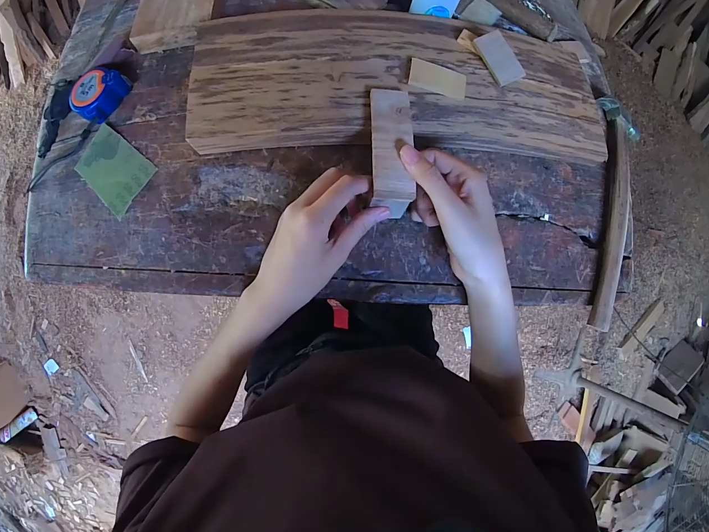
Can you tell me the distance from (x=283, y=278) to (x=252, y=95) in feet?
0.54

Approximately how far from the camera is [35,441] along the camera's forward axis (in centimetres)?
97.4

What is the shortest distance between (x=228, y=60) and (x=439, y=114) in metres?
0.20

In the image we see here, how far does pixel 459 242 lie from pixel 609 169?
1.014 feet

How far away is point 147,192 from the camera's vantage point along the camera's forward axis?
295mm

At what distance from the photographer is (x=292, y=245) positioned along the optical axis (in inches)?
10.13

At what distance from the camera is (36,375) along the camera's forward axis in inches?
39.70

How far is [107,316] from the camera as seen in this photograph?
108.4 cm

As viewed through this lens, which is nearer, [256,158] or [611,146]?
[256,158]

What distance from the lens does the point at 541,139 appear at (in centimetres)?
30.3

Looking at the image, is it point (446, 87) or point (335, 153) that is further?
point (335, 153)

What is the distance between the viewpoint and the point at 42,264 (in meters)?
0.28

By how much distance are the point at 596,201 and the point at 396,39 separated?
0.31m

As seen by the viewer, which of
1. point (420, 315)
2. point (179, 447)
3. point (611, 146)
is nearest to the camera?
point (179, 447)

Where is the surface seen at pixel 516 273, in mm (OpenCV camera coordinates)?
(176, 6, 341)

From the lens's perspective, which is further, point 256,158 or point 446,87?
point 256,158

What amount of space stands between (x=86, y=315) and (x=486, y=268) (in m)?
1.45

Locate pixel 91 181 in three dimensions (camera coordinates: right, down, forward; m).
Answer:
(-0.283, -0.097, 0.286)

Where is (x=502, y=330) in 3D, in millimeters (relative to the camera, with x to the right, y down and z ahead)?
(139, 58, 294)

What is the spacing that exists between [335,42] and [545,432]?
1.74 meters

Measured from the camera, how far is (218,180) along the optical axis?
31.2 cm

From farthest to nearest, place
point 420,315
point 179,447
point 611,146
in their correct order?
point 420,315
point 611,146
point 179,447

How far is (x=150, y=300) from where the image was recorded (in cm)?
112.0
